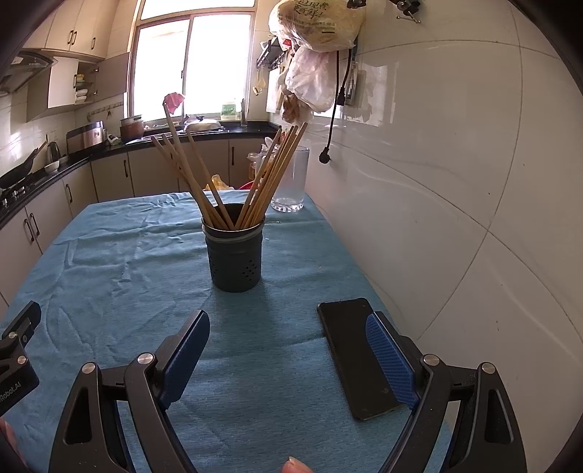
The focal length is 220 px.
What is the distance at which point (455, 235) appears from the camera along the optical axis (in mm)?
284

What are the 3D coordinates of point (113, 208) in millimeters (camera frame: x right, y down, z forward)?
(-487, -123, 482)

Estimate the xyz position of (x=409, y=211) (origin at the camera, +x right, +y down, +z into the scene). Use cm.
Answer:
(24.1, -7.9, 38.9)

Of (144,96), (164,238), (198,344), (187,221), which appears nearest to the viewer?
(198,344)

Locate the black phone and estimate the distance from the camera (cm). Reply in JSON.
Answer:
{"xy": [350, 357], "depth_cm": 22.6}

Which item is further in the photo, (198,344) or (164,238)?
(164,238)

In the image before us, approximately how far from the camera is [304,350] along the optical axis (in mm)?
240

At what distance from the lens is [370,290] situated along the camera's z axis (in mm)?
332

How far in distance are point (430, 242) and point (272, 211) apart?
352 millimetres

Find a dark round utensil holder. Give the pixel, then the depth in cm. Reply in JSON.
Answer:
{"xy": [235, 255], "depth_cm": 26.8}

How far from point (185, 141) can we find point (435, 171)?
1.45m

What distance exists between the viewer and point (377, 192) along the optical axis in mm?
485

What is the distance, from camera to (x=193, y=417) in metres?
0.16

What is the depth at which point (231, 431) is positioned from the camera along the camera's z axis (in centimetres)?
15.3

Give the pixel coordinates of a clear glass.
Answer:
(292,182)

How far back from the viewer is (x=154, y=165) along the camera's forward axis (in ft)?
4.15

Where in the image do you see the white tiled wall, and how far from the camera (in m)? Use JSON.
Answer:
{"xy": [456, 182], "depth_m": 0.268}

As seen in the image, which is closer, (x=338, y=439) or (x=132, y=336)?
(x=338, y=439)

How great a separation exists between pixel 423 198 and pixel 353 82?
39.4 cm

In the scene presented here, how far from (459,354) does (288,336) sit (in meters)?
0.30

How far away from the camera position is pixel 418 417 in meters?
0.04
